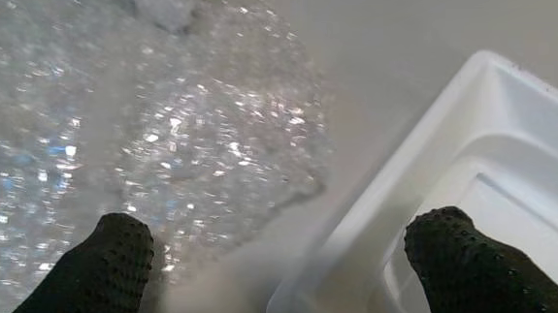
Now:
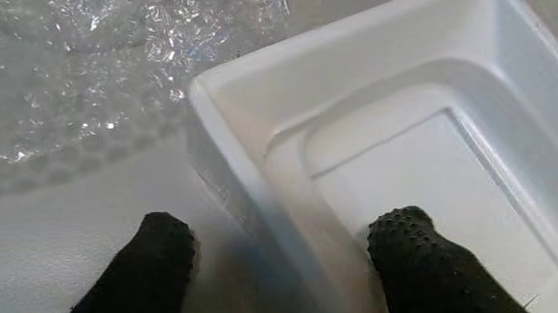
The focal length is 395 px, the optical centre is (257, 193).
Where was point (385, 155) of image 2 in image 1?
hidden
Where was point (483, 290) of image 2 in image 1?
on the gripper
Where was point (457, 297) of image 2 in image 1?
on the gripper
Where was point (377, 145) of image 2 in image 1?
hidden
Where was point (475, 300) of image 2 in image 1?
on the gripper
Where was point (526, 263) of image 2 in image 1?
out of view
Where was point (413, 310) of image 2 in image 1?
on the gripper
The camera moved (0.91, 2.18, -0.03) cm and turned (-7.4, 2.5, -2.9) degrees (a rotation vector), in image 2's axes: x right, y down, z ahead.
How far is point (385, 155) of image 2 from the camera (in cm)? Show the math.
Same point in image 1: hidden, so can't triangulate
Depth by eye ≈ 13.0 cm
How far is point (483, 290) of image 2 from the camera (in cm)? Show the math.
Same point in image 1: it moves with the camera, so can't triangulate
Depth by eye ≈ 6.8 cm
